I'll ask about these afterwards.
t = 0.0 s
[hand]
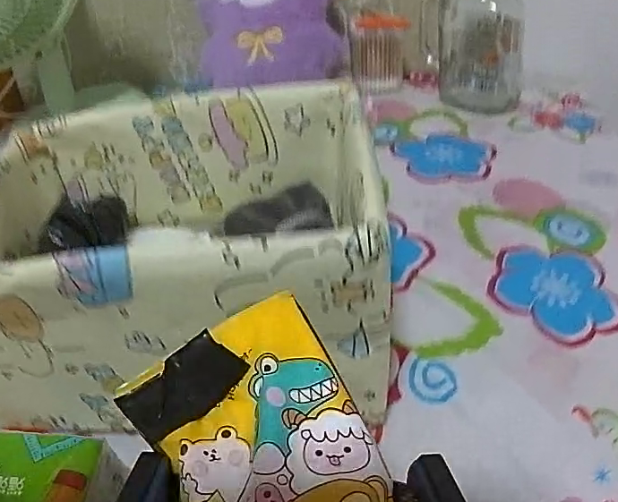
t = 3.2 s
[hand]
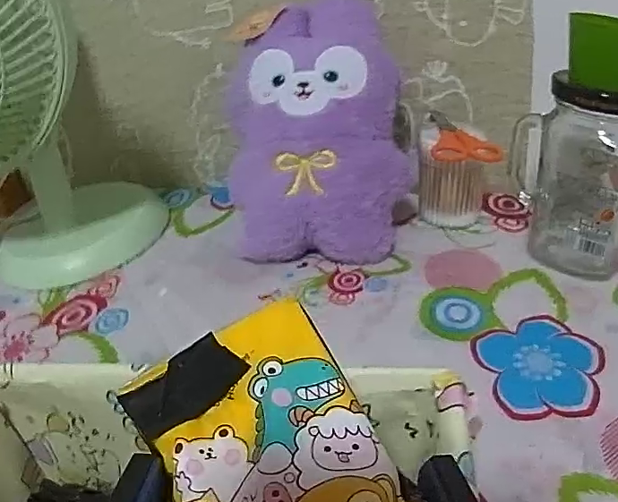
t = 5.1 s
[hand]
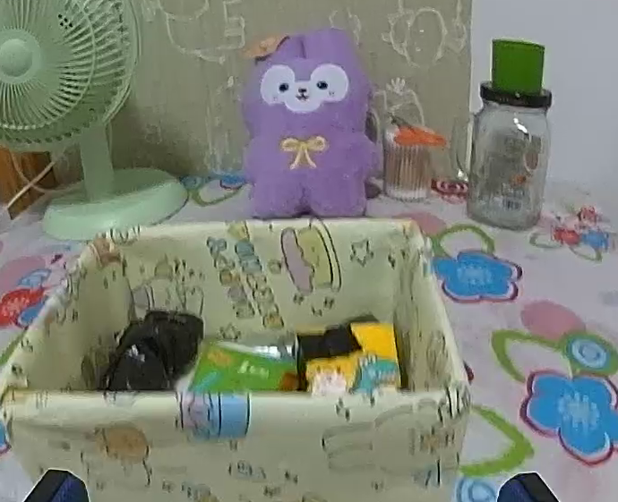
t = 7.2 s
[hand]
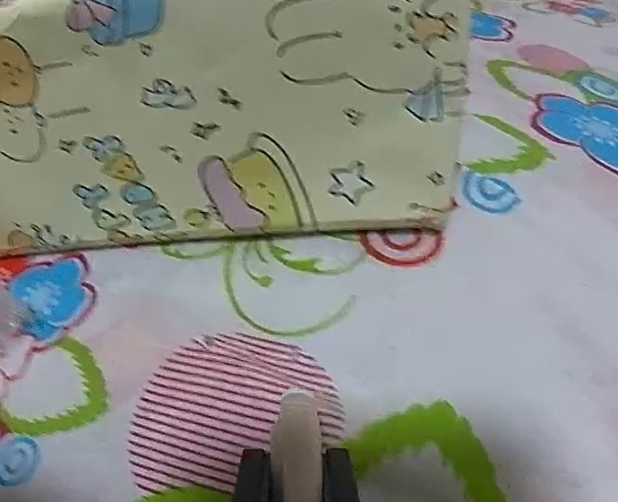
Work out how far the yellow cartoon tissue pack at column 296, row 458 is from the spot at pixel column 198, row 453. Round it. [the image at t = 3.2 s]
2 centimetres.
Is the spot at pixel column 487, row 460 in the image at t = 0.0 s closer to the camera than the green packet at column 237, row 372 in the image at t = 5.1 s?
Yes.
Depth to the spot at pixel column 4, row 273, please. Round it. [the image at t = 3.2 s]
45 centimetres.
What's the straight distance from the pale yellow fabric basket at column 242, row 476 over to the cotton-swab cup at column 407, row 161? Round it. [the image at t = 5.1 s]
44 centimetres.
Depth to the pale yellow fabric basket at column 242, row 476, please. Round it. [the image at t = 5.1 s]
21 centimetres.
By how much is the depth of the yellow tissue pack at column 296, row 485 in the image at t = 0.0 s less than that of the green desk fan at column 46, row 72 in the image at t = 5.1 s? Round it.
34 centimetres.
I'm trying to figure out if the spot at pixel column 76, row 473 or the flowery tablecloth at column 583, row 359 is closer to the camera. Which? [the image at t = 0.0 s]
The spot at pixel column 76, row 473.
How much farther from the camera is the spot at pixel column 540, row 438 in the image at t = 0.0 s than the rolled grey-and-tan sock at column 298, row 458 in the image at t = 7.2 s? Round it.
10 centimetres.
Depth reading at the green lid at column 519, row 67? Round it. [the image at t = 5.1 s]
47 centimetres.
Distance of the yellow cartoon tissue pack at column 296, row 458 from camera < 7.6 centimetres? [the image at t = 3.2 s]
No.
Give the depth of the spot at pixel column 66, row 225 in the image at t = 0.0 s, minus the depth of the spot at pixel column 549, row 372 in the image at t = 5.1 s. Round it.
-8 centimetres.
